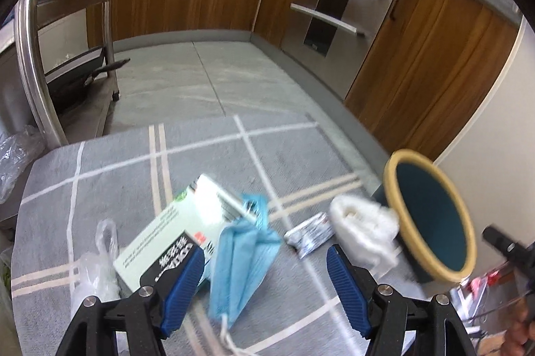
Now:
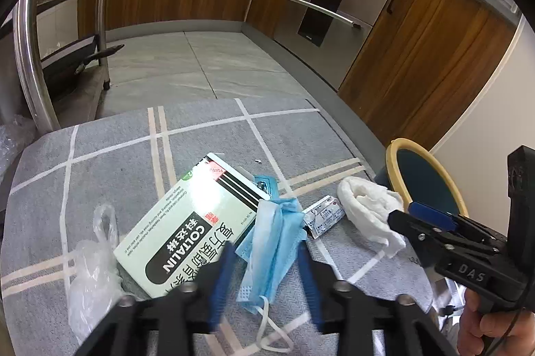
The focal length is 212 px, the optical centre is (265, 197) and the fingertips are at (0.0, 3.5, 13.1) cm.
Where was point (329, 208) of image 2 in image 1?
[318, 227]
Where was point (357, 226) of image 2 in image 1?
[345, 245]
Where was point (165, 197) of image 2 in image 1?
[160, 215]
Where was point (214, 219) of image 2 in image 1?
[202, 238]
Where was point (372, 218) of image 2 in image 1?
[360, 239]
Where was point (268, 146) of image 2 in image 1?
[262, 164]
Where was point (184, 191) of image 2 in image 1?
[177, 211]
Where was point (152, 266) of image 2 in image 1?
[145, 278]
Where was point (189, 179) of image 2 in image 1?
[181, 200]
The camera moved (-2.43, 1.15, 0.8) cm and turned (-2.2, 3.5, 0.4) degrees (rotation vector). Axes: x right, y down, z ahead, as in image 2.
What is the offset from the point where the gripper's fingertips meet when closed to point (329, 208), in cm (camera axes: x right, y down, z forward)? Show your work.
Match in image 1: (318, 227)
Lens distortion: small
Corrected for the turn = (318, 227) rotated by (2.2, -3.5, -0.4) degrees = (304, 218)
Parallax in x = 304 − 329 = -25 px
Pixels from centre = 304 − 265 = 39 px
Depth = (focal length × move right − pixels from centre × move ahead) ÷ parallax = (212 × (-2.43) − 39 × 0.8) ÷ (-25) = (-515.16 − 31.2) ÷ (-25) = -546.36 ÷ (-25) = 21.9 cm
Right of the camera = (x − centre x) × depth ÷ focal length = (329 − 265) × 21.9 ÷ 212 = 6.6 cm
Down from the camera = (y − centre y) × depth ÷ focal length = (208 − 197) × 21.9 ÷ 212 = 1.1 cm
From the fingertips = (right, down, depth) − fingertips = (6.6, 1.1, 21.9) − (0.0, 3.5, 13.1) = (6.6, -2.4, 8.8) cm
Between the fingers? no
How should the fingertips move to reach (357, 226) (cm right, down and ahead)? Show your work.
Match in image 1: (345, 245)
Lens distortion: small
Corrected for the turn = (345, 245) rotated by (2.2, -3.5, -0.4) degrees = (330, 235)
Parallax in x = 330 − 357 = -27 px
Pixels from centre = 330 − 265 = 65 px
Depth = (focal length × move right − pixels from centre × move ahead) ÷ parallax = (212 × (-2.43) − 65 × 0.8) ÷ (-27) = (-515.16 − 52) ÷ (-27) = -567.16 ÷ (-27) = 21.0 cm
Right of the camera ≈ 9.8 cm
Down from the camera ≈ 3.1 cm
From the fingertips = (right, down, depth) − fingertips = (9.8, 3.1, 21.0) − (0.0, 3.5, 13.1) = (9.8, -0.4, 7.9) cm
Between the fingers? no
